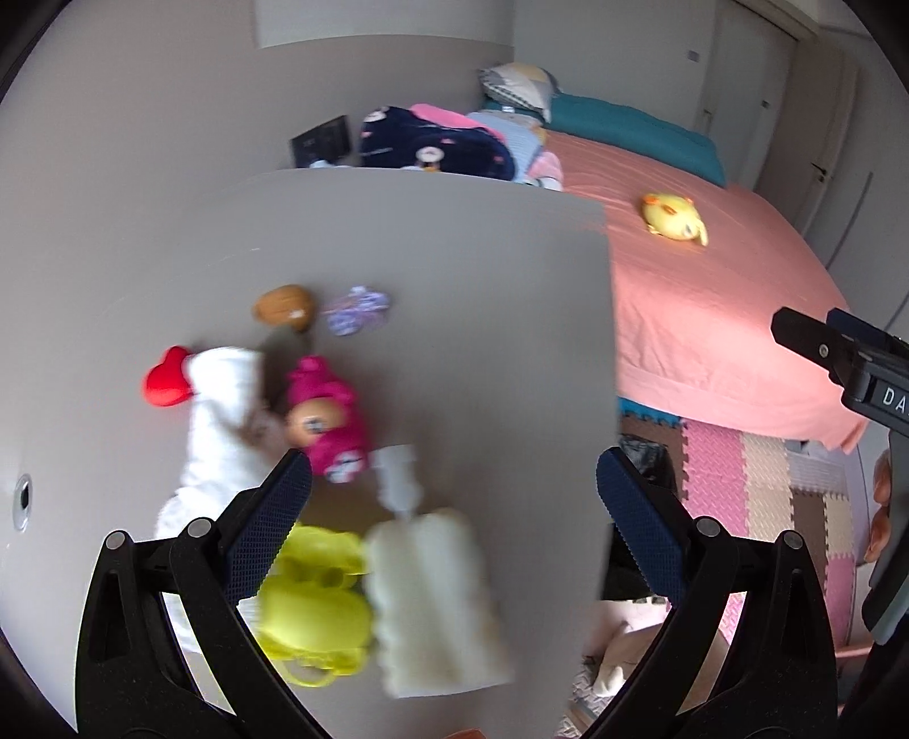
Input: Depth check: which is nearer the camera, the blurred white wrapper seen at column 437, row 602 or the grey worktop seen at column 454, row 272?
Output: The blurred white wrapper, by the look of it.
Input: For the red heart seen at column 167, row 377 and the pink doll seen at column 328, row 421, which is farther from the camera?
Output: The red heart.
Input: Looking at this photo, is the white cloth seen at column 222, row 432 or the purple scrap seen at column 357, row 310 farther from where the picture was taken?
Output: It's the purple scrap.
